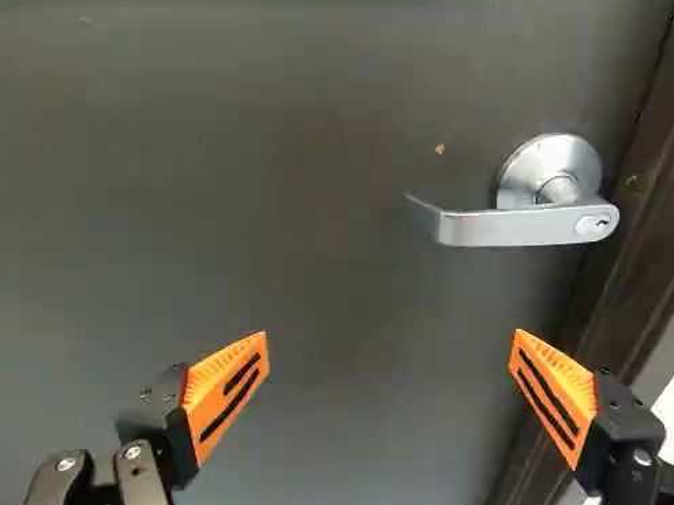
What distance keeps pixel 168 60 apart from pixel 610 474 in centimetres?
30.6

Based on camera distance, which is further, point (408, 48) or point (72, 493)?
point (408, 48)

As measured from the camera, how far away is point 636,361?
0.239 meters

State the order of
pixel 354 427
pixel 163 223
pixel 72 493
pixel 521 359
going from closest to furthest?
pixel 72 493 → pixel 521 359 → pixel 163 223 → pixel 354 427

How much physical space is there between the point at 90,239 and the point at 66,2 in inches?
6.41

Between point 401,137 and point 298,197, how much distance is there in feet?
0.304

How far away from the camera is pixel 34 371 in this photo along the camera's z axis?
1.211 ft

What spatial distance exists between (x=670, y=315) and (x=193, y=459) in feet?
1.040

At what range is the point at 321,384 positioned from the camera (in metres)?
0.371

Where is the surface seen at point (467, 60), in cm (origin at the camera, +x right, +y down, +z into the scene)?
(8.9, -13.1, 21.7)

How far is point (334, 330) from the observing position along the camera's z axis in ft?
1.091

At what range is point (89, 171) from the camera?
26.5 cm

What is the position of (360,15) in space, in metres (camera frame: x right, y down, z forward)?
(0.016, -0.148, 0.209)

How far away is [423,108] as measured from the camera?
232 mm

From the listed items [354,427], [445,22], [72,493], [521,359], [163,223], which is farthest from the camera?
[354,427]

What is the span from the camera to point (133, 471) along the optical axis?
0.104 metres

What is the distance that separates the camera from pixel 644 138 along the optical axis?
0.717ft

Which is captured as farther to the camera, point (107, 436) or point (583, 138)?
point (107, 436)

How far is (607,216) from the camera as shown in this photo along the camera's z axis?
0.192 m

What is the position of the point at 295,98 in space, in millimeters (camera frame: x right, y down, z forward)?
(-27, -105, 234)

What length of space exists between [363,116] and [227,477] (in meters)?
0.495

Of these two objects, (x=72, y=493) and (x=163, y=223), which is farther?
(x=163, y=223)

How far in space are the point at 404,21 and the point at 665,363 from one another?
333mm
